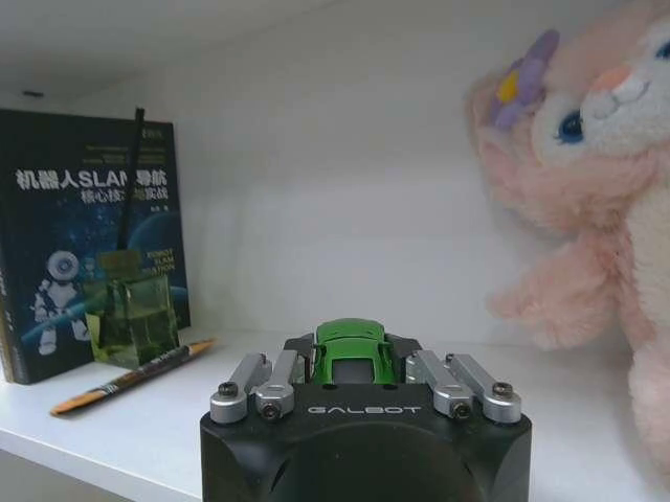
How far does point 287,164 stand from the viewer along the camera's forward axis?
42.7 centimetres

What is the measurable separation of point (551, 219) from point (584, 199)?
2.8 centimetres

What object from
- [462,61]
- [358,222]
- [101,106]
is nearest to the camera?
[462,61]

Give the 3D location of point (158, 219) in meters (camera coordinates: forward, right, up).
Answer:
(0.485, -0.203, 0.042)

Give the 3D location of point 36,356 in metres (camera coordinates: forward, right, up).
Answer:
(0.390, -0.282, -0.098)

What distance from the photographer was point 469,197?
13.62 inches

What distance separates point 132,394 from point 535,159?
353mm

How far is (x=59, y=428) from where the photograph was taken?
0.29 meters

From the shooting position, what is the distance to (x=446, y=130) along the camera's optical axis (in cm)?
34.6

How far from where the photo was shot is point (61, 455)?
26.4 centimetres

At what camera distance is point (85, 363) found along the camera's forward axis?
1.393 feet

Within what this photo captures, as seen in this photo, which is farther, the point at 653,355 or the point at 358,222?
the point at 358,222

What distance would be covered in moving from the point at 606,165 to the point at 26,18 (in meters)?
0.45

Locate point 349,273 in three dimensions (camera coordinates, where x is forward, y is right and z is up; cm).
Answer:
(41.3, 2.0, -1.9)

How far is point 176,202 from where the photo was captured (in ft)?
1.64

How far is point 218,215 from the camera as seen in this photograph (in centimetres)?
48.5

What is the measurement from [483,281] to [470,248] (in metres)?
0.03

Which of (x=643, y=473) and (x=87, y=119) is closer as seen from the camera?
(x=643, y=473)

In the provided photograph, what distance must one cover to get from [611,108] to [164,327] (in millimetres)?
396

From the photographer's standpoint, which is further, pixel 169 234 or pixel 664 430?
pixel 169 234

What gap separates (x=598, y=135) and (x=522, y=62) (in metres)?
0.09

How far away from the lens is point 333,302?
42.6 centimetres

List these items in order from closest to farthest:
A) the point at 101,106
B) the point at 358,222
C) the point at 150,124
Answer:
1. the point at 358,222
2. the point at 150,124
3. the point at 101,106
